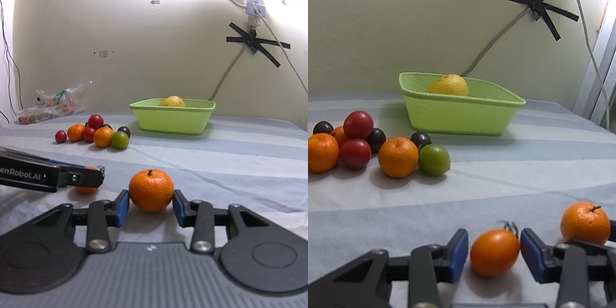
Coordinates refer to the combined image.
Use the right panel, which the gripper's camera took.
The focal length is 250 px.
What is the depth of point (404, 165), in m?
0.206
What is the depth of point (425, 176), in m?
0.228
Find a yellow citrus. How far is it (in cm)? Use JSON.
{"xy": [448, 84], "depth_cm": 33.0}
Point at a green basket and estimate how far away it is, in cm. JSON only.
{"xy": [459, 114], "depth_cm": 29.8}
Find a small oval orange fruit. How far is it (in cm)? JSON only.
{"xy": [494, 252], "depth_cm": 13.5}
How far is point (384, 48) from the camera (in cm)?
40.9
